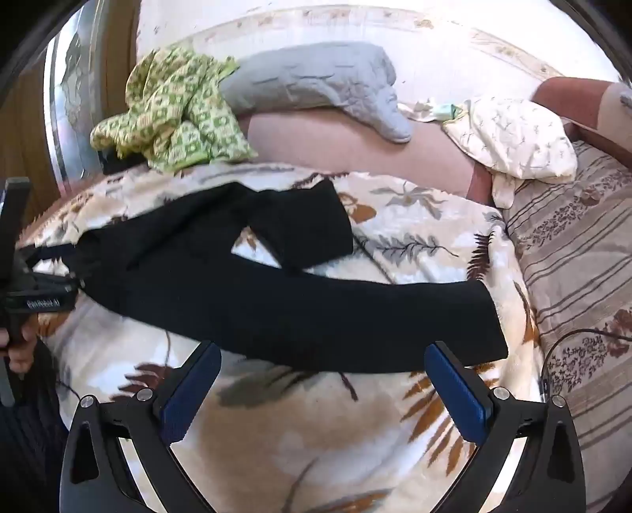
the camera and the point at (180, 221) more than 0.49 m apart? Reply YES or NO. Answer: NO.
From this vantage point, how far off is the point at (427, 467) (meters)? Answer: 0.110 m.
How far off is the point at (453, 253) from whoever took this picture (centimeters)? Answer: 32.4 cm.
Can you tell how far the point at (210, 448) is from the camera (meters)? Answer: 0.114 m.
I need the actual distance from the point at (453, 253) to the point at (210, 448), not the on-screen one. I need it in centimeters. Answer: 36.8 cm.
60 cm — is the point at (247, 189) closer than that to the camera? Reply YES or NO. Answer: YES.
